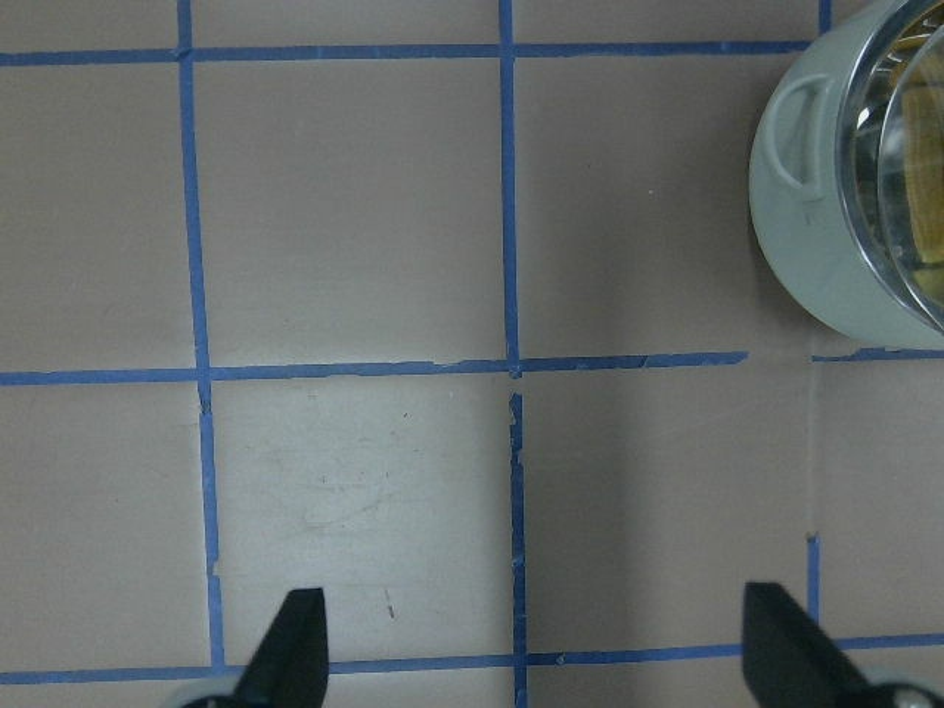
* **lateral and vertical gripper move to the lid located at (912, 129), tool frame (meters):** right by 0.24, up by 0.16
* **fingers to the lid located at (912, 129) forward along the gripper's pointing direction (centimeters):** 24
